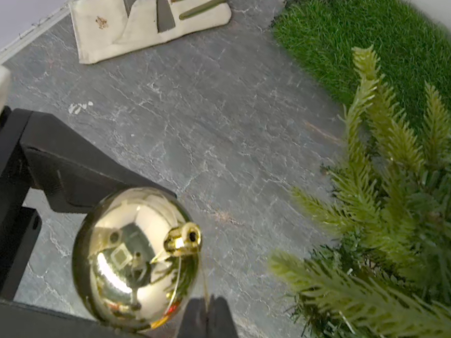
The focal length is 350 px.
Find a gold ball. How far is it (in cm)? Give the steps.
Location: (138, 242)
Edges: (74, 242), (196, 273)
Span in the image = √((196 − 74)² + (273 − 242)²) = 126 px
Real span ≈ 5.5 cm
Depth = focal length × real span / span in the image = 350 × 5.5 / 126 = 15.3 cm
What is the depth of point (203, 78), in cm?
53.3
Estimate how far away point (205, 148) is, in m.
0.490
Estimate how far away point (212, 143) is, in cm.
49.2
